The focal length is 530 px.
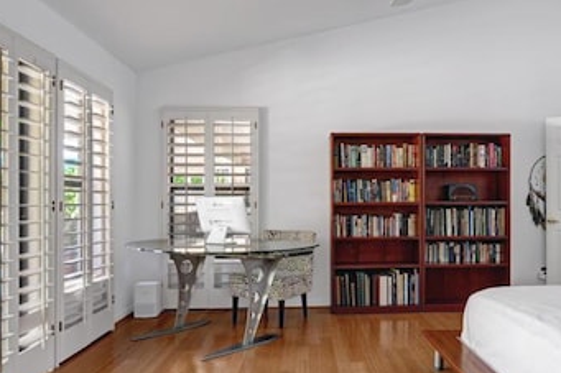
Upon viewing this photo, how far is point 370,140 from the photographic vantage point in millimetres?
5555

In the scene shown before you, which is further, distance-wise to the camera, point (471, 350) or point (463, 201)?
point (463, 201)

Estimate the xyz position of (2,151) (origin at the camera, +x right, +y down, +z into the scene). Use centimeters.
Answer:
(-146, -17, 302)

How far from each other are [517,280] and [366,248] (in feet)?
5.44

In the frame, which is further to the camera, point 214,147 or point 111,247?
point 214,147

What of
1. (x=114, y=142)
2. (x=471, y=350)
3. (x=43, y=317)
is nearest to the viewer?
(x=471, y=350)

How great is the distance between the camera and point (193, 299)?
5487 mm

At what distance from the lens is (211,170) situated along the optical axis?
550 centimetres

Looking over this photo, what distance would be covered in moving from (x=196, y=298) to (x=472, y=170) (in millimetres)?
3110

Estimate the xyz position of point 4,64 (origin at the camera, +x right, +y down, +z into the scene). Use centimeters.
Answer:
(-147, -65, 309)

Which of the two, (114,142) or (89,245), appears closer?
(89,245)

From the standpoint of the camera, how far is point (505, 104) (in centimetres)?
549

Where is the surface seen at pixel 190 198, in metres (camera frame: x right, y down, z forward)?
(-0.89, 0.13, 5.47)

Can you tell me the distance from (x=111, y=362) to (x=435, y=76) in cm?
407

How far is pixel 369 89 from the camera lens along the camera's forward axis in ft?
18.2

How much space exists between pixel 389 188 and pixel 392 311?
4.08 feet

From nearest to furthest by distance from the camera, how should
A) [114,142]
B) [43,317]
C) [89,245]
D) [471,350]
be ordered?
[471,350], [43,317], [89,245], [114,142]

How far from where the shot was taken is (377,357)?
369 centimetres

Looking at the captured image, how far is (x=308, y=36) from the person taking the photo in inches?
221

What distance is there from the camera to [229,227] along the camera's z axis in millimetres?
4211

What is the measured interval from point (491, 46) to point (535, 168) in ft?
4.50

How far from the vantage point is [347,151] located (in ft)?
17.7

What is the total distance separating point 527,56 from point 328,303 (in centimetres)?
336
